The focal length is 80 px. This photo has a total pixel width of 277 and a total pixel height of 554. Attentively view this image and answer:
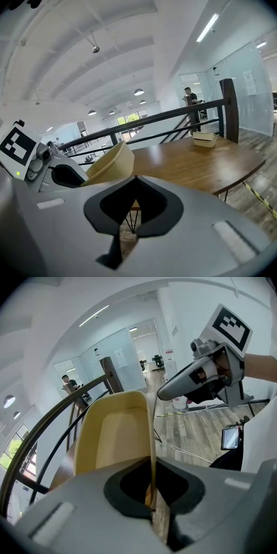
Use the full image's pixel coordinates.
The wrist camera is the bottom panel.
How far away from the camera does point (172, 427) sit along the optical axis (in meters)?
1.237

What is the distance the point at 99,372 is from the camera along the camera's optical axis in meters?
3.109

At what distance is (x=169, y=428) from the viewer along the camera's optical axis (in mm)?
1248

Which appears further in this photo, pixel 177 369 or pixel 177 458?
pixel 177 369

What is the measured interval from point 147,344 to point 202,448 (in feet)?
17.763

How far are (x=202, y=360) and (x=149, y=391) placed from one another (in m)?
2.708

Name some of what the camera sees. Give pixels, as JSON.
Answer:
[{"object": "container", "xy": [117, 434]}]

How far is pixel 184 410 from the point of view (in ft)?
4.601

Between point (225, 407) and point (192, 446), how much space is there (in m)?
1.132

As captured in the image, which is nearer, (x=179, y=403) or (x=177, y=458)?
(x=177, y=458)

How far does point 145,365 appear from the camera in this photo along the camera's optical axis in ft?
15.092

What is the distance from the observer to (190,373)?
0.097 metres

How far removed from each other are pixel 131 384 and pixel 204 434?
9.884 feet

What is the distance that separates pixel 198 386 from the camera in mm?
101

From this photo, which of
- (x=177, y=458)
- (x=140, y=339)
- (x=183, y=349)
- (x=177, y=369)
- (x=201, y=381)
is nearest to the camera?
(x=201, y=381)

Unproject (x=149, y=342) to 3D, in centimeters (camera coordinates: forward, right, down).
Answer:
(367.9, 49.4, -416.3)

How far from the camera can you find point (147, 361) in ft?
14.493

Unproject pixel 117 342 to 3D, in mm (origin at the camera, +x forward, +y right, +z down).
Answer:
(2235, -783, -2455)
